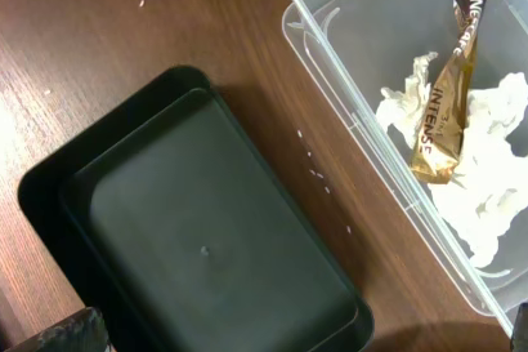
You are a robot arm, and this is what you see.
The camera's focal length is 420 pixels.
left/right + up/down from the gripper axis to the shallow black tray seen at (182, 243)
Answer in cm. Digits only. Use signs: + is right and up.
-11.7, -14.1

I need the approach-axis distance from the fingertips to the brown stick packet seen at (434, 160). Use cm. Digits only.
23.7

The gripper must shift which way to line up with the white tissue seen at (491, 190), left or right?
right

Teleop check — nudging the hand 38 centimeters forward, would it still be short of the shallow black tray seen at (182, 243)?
No.

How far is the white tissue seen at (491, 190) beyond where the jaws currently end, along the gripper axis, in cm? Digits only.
23.1

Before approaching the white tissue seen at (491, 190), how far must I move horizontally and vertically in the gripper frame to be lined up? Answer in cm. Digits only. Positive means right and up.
14.4, -8.5

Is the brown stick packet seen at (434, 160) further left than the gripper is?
No.

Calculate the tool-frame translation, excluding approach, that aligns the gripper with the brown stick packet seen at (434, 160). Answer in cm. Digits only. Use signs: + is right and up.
9.6, -6.1

